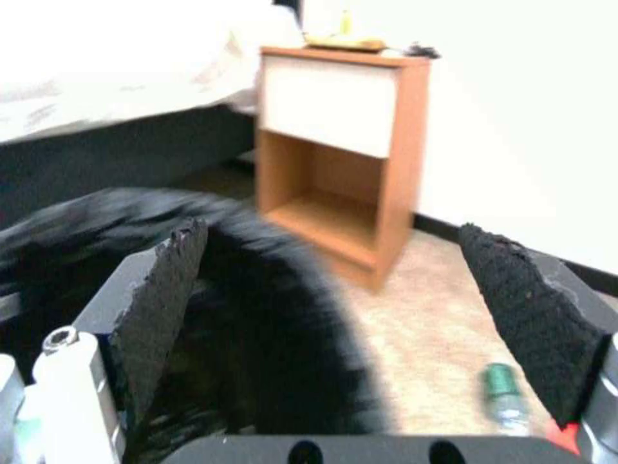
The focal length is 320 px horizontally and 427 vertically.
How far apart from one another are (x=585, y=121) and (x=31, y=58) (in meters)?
1.201

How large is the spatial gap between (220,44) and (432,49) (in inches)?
25.11

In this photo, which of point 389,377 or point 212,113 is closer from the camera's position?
point 389,377

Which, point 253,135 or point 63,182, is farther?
point 253,135

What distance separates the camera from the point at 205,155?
886 millimetres

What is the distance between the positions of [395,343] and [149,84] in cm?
67.1

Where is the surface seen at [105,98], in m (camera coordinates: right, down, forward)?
(-0.387, -0.193, 0.586)

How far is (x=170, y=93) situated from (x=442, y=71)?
777 millimetres

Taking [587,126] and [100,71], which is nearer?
[100,71]

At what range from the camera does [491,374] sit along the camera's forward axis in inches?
22.00

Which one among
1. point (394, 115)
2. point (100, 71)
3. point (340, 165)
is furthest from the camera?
point (340, 165)

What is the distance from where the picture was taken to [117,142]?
652mm

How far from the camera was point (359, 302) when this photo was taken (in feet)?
2.627

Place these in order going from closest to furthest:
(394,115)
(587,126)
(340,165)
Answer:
(394,115), (587,126), (340,165)

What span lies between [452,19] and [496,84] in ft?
0.626

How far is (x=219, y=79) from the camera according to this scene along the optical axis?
747 millimetres

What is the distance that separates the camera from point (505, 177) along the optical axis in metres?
0.928

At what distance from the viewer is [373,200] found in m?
1.066

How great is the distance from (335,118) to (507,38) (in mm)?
543

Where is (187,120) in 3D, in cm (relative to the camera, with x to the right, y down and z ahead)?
(-31.6, -21.9, 80.2)

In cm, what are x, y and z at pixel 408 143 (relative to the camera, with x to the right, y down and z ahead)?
(26.1, -18.0, 82.4)

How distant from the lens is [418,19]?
95.7 centimetres

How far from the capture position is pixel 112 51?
575mm
